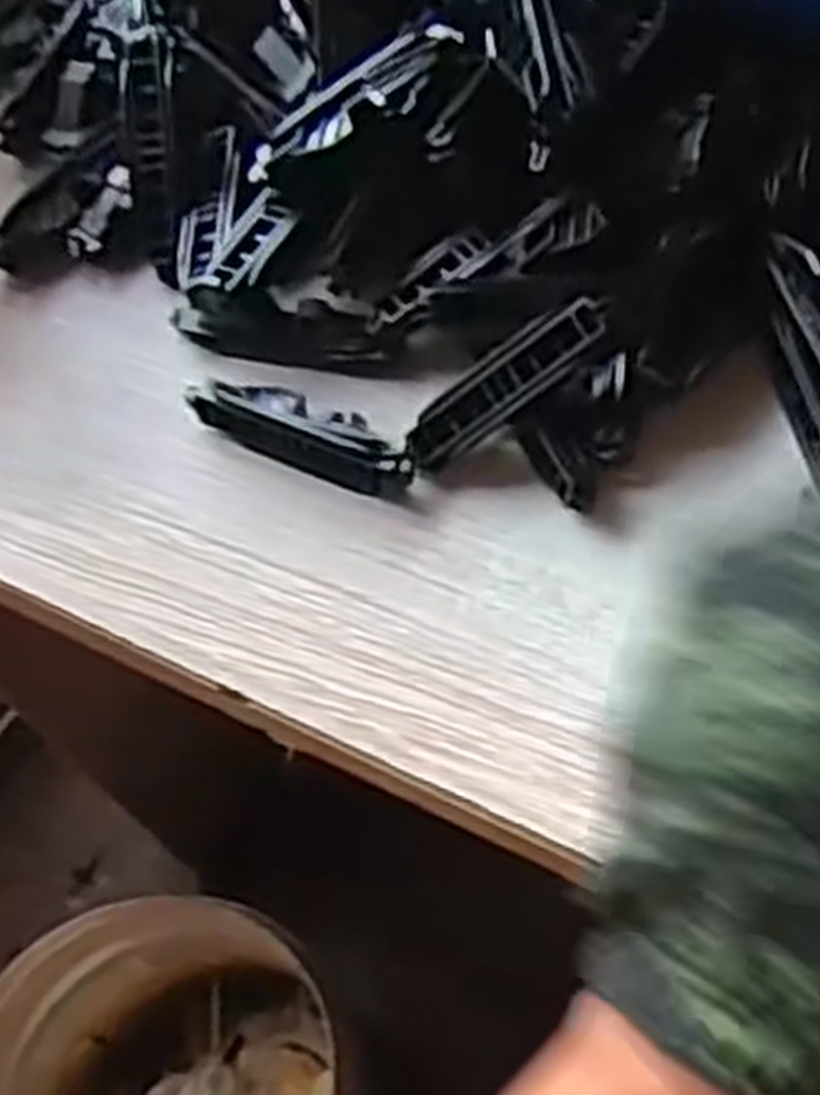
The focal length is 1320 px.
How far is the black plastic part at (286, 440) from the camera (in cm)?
43.5
